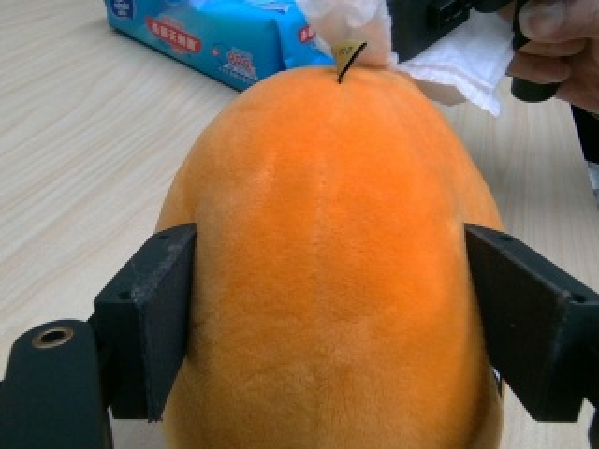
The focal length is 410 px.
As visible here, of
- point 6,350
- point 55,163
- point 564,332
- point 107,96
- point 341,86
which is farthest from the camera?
point 107,96

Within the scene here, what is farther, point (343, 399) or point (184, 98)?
point (184, 98)

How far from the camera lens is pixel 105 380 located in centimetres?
6.1

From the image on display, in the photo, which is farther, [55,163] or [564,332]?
[55,163]

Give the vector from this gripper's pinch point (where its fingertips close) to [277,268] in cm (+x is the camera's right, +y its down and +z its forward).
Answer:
(-1.1, 0.1, -3.9)

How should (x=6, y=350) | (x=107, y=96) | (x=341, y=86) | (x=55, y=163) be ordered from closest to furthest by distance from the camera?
(x=341, y=86)
(x=6, y=350)
(x=55, y=163)
(x=107, y=96)

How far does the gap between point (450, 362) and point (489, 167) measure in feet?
0.833

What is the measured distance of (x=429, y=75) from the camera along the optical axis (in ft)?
0.475

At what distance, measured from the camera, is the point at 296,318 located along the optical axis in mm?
72

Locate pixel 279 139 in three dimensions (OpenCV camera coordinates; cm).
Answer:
(-0.4, -1.8, 8.6)

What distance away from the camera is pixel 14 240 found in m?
0.193

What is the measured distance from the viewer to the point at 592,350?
67 millimetres

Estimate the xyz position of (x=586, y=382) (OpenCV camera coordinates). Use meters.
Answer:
(0.049, 0.027, 0.069)

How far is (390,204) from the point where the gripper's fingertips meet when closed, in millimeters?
38

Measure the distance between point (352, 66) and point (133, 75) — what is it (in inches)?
10.09

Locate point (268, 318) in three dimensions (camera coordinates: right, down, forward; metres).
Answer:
(-0.006, 0.017, 0.073)

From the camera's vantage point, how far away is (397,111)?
0.312ft

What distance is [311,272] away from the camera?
74 mm

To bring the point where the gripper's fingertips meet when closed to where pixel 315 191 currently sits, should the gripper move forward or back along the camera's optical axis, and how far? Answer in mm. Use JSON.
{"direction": "back", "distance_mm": 35}

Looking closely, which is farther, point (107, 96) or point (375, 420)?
point (107, 96)

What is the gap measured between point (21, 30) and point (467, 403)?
0.430m

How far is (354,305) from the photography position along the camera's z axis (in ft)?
0.236

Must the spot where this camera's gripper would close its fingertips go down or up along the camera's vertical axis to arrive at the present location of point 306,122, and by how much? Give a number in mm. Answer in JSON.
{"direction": "up", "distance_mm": 29}

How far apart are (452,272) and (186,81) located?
295 millimetres

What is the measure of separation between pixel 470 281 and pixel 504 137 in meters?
0.285

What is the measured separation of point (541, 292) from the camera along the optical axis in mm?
70
